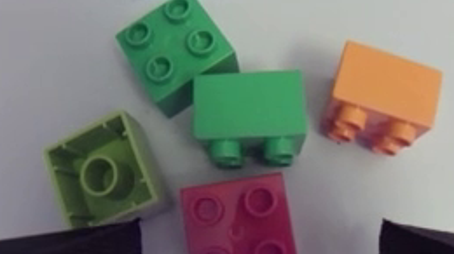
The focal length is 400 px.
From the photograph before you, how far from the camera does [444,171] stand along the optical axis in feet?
0.421

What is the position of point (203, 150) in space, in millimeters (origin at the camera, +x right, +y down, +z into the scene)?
(-8, 8, 140)

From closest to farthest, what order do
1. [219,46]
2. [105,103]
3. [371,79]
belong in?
1. [371,79]
2. [219,46]
3. [105,103]

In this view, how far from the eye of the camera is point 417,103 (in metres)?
0.105

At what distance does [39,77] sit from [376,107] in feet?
0.438

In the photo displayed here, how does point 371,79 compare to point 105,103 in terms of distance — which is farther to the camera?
point 105,103

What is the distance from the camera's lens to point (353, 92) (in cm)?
10.8

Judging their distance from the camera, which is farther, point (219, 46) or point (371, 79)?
point (219, 46)

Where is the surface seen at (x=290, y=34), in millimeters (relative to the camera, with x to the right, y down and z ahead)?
(24, -36, 148)

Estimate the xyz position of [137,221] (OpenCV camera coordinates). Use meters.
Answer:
(-0.028, 0.029, 0.117)

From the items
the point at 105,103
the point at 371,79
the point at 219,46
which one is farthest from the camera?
the point at 105,103

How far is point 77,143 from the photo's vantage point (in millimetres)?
127

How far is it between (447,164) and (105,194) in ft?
0.390

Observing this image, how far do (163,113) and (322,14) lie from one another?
0.072 meters

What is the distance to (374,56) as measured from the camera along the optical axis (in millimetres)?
109

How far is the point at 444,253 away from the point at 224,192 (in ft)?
0.215

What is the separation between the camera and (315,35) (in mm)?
147

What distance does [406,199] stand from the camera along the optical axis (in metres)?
0.128

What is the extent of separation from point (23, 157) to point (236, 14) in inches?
4.10

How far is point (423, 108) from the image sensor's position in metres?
0.104

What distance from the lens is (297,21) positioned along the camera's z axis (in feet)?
0.489

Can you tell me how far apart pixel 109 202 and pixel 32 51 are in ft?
0.270

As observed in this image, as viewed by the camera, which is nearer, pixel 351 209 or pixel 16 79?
pixel 351 209
